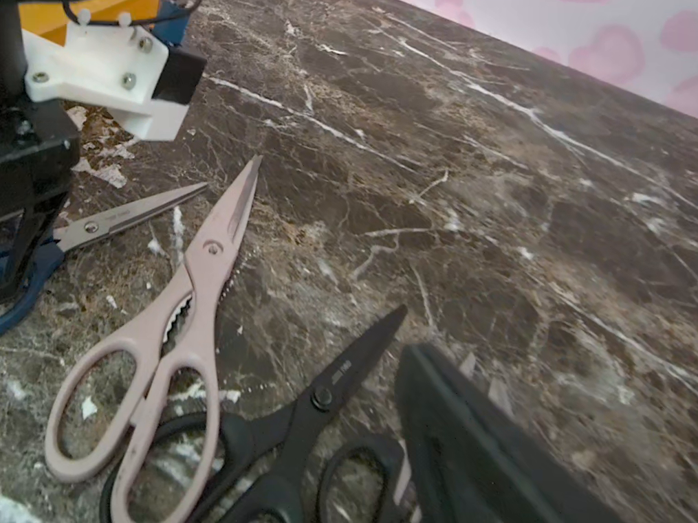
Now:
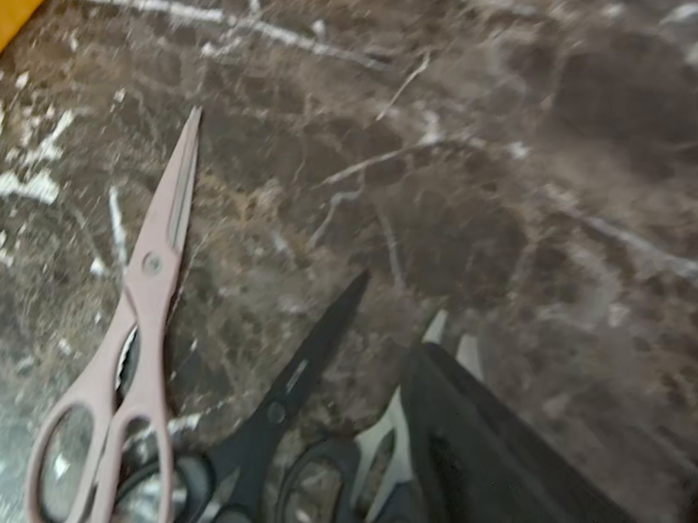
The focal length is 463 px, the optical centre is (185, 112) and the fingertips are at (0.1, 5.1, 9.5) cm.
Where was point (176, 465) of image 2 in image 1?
[220, 421]
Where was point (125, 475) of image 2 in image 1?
[162, 425]
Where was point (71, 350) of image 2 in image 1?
[117, 305]
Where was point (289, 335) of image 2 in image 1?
[332, 343]
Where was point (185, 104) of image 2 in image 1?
[247, 152]
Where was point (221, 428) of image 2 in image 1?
[261, 408]
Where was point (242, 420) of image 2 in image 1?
[282, 405]
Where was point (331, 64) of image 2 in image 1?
[370, 158]
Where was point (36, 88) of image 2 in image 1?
[117, 110]
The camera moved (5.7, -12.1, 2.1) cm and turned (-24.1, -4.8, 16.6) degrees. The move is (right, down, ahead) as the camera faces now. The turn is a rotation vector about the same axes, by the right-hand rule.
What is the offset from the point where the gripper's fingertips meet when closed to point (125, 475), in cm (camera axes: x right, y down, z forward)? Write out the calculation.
Match in image 1: (162, 425)
Lens distortion: small
With the camera's turn undone = (162, 425) rotated by (24.1, 4.8, -16.6) degrees = (252, 186)
Disparity in y = 186 - 475 = -289 px
Pixels from centre = 186 - 112 = 74 px
Depth = (focal length * move down - pixels from centre * move ahead) / disparity = (463 * (-12.1) - 74 * 2.1) / (-289) = (-5602.3 - 155.4) / (-289) = -5757.7 / (-289) = 19.9 cm
Right of the camera ~ -2.6 cm
Down from the camera ~ 14.6 cm
Offset = (right, down, depth) - fingertips = (-2.6, 14.6, 19.9) - (0.1, 5.1, 9.5) = (-2.7, 9.5, 10.4) cm
Is that point where the fingertips would close? no
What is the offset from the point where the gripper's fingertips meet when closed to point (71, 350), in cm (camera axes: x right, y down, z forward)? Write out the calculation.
Match in image 1: (117, 305)
Lens distortion: small
With the camera's turn undone = (117, 305) rotated by (24.1, 4.8, -16.6) degrees = (186, 107)
Disparity in y = 107 - 350 = -243 px
Pixels from centre = 107 - 112 = -5 px
Depth = (focal length * move down - pixels from centre * move ahead) / disparity = (463 * (-12.1) - (-5) * 2.1) / (-243) = (-5602.3 - (-10.5)) / (-243) = -5591.8 / (-243) = 23.0 cm
Right of the camera ~ -5.7 cm
Down from the camera ~ 11.0 cm
Offset = (right, down, depth) - fingertips = (-5.7, 11.0, 23.0) - (0.1, 5.1, 9.5) = (-5.8, 5.9, 13.5) cm
Is that point where the fingertips would close? no
